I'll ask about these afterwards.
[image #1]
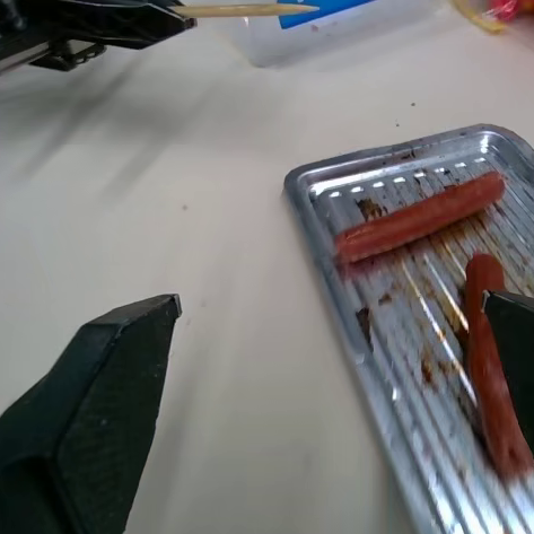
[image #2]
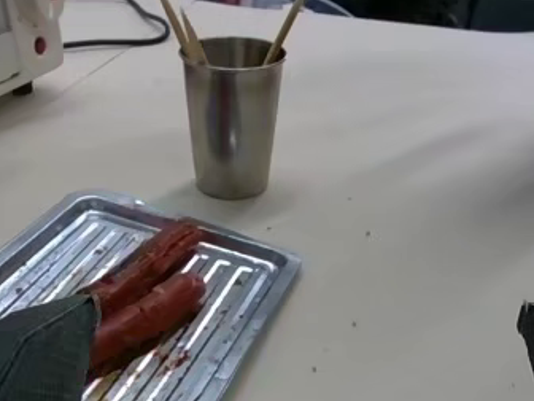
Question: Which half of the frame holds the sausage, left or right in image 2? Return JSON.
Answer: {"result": "left"}

